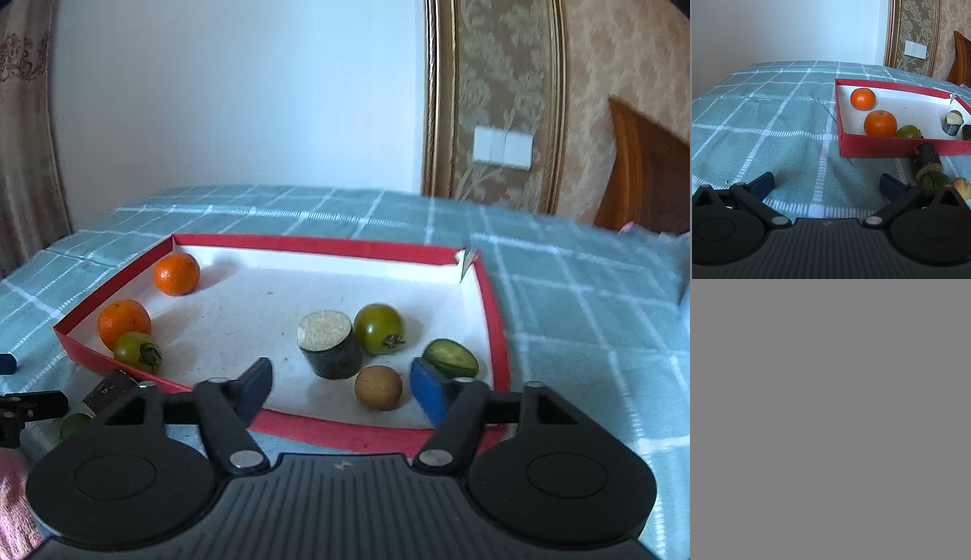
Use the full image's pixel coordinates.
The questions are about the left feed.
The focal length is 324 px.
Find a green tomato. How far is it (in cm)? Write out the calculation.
Position in the image: (379, 329)
Edge pixels: (374, 303), (383, 354)
Size in pixels = √((383 − 374)² + (354 − 303)²) = 52 px
Real size ≈ 3.3 cm
Depth = focal length × real size / size in pixels = 324 × 3.3 / 52 = 20.6 cm
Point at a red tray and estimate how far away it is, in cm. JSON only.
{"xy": [375, 431], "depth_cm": 13.0}
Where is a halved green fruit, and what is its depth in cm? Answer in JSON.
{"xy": [451, 358], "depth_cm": 17.7}
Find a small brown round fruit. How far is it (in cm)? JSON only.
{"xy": [378, 388], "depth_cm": 16.3}
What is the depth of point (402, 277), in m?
0.291
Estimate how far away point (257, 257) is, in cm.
31.3
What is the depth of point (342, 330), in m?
0.186
